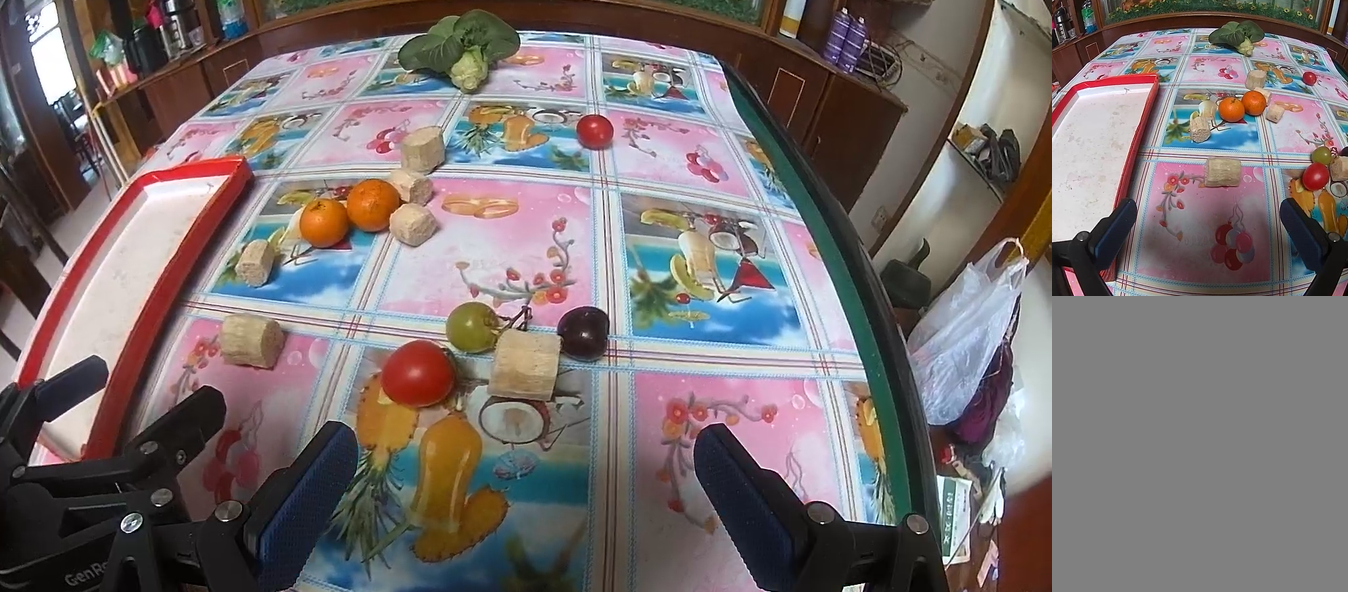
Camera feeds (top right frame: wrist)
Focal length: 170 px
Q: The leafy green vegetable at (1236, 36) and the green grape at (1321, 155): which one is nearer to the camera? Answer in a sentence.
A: Looking at the leafy green vegetable at (1236, 36) and the green grape at (1321, 155), what sits nearer the lens is the green grape.
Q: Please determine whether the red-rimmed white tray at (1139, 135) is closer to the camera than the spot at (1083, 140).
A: yes
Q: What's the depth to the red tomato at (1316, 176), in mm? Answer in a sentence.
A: In camera coordinates, the red tomato at (1316, 176) has a depth of 149 millimetres.
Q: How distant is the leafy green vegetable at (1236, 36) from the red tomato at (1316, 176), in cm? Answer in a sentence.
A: Going straight from the red tomato at (1316, 176) to the leafy green vegetable at (1236, 36) covers 36.3 centimetres.
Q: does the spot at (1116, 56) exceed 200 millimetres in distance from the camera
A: yes
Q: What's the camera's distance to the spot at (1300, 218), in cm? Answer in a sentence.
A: Measured from the camera, the spot at (1300, 218) is 7.6 centimetres away.
